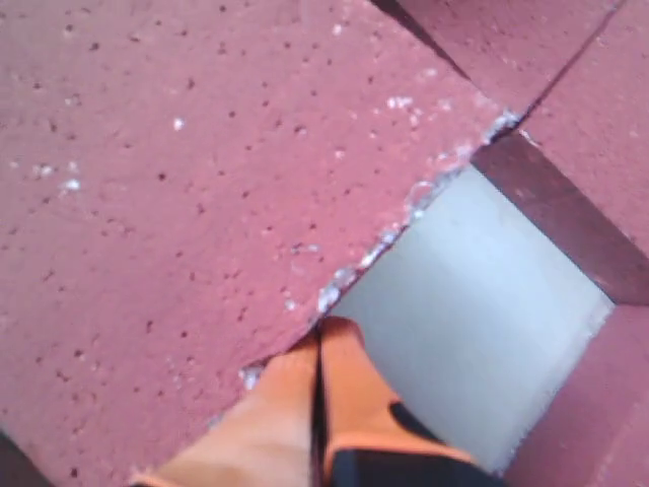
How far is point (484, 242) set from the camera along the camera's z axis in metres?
0.206

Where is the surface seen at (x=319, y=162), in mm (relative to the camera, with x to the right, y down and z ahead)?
(-1, -12, 103)

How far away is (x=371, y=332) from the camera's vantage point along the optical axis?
19.4 cm

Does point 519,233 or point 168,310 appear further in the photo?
point 519,233

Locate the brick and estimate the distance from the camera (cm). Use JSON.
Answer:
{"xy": [173, 172], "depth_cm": 10.5}

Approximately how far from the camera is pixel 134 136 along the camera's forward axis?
4.16 inches

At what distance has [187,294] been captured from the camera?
103 mm

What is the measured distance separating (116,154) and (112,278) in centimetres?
2.6

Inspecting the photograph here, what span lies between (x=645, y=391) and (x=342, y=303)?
0.116m

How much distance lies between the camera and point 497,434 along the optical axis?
19.7 cm

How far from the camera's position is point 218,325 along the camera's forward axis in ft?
0.337

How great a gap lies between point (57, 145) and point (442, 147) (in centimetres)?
8.0

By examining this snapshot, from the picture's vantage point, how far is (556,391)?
204mm

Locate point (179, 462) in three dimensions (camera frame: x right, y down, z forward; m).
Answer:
(-0.018, 0.030, 0.063)

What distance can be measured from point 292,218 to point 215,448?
1.89 inches

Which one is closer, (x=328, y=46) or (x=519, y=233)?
(x=328, y=46)

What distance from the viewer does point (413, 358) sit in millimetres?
196
